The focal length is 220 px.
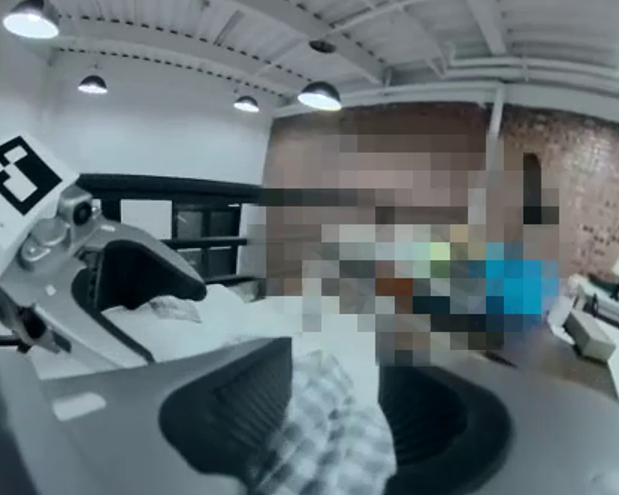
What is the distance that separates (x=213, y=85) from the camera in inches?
183.69

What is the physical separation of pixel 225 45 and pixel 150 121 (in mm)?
2609

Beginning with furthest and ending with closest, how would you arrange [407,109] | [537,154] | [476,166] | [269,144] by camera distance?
[269,144], [407,109], [476,166], [537,154]

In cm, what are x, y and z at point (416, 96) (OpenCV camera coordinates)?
(148.6, -214.4, 258.7)

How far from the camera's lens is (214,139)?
5298mm

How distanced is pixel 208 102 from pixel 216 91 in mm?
330

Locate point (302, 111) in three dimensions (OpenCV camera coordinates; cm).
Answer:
(-21.0, -321.3, 482.6)

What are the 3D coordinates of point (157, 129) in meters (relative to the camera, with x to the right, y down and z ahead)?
(-3.619, -2.682, 4.427)

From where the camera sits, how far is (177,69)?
13.266ft

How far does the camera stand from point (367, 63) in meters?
2.616

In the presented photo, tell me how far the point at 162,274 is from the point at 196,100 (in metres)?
6.272

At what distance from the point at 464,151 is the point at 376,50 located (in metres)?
1.916

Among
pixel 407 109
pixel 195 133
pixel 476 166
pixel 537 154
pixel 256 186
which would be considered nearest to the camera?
pixel 256 186

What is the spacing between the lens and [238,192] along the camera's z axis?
0.822 metres

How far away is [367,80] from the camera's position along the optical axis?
3279 millimetres

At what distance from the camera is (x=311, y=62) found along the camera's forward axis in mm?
3257

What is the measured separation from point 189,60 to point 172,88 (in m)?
0.842

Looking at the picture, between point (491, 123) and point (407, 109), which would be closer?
point (491, 123)

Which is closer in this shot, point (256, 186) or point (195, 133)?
point (256, 186)

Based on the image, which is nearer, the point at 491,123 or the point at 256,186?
the point at 256,186

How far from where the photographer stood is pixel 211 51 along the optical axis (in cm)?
299.3

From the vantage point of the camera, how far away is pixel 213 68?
161.43 inches

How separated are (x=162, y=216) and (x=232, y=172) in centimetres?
215.9
